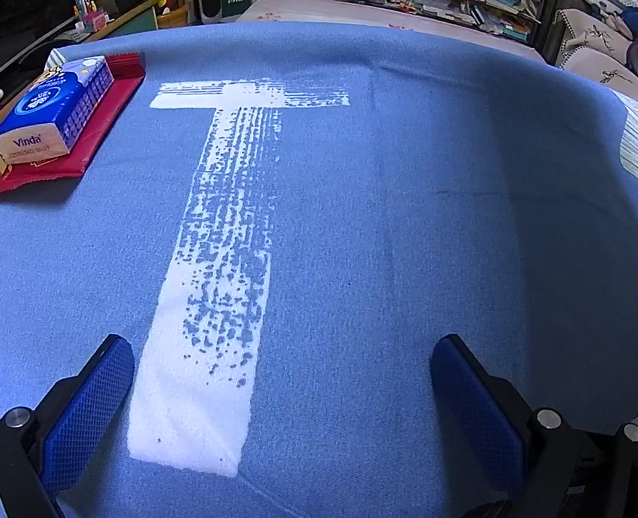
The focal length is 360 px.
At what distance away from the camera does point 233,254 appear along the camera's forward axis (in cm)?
13.1

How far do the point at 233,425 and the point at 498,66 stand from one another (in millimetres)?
255

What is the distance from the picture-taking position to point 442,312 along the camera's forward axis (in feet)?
0.398

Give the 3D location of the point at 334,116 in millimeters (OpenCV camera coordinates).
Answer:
(9, -73, 177)

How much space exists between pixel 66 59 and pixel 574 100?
363mm

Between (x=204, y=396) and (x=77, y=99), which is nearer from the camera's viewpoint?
(x=204, y=396)

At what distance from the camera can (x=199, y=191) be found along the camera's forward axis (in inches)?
5.77

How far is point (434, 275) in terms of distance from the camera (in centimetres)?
12.9

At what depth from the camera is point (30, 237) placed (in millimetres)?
127

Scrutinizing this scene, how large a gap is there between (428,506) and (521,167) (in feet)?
0.537

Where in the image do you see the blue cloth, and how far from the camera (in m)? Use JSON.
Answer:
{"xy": [400, 184], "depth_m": 0.153}

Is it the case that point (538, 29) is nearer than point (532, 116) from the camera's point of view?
No

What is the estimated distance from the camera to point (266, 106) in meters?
0.182

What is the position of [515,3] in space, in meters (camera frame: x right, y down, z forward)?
(1.336, -1.597, 1.653)

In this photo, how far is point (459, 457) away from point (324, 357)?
5.5 cm

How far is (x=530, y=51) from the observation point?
165.8cm

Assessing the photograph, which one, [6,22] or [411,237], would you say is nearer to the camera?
[411,237]

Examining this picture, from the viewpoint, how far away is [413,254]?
0.134 m
